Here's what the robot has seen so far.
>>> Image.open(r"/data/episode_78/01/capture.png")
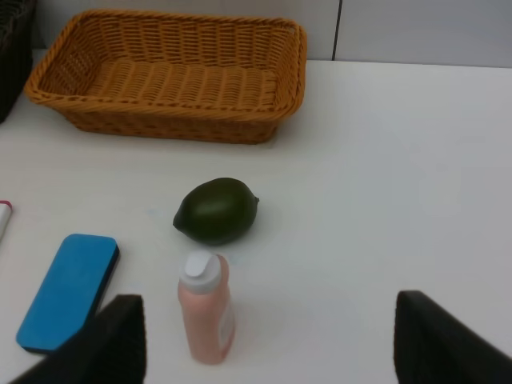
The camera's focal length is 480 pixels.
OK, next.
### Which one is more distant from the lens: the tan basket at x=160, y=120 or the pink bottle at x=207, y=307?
the tan basket

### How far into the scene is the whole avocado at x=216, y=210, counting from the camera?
42.0 cm

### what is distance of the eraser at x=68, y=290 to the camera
39.8 cm

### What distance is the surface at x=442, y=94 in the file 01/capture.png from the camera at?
58.8 cm

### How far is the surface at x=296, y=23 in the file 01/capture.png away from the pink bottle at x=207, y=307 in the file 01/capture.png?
37.0 cm

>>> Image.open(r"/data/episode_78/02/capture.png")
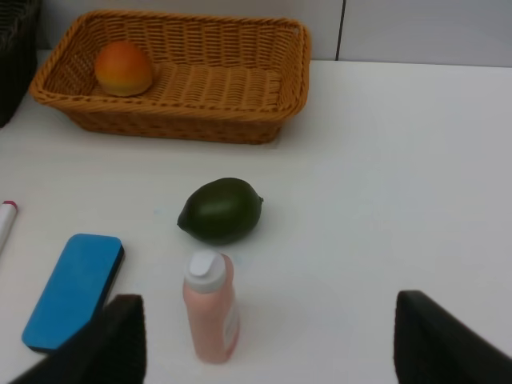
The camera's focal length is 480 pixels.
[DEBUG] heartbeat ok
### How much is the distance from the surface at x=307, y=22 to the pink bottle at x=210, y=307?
41.2 cm

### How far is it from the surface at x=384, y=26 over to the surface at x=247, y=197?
30.6 cm

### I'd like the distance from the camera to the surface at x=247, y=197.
43.3 cm

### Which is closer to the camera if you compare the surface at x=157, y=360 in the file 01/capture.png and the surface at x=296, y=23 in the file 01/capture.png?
the surface at x=157, y=360 in the file 01/capture.png

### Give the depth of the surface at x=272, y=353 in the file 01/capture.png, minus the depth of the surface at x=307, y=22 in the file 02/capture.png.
-21.1 cm

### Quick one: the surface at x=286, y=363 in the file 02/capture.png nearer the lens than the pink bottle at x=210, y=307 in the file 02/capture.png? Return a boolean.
false

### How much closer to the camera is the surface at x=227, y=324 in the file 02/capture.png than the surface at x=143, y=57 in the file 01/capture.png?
27.5 cm

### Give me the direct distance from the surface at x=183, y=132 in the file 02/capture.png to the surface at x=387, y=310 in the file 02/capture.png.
27.4 cm

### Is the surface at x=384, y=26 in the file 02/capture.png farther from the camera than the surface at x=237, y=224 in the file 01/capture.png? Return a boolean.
true

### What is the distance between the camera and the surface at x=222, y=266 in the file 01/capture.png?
32.4 cm

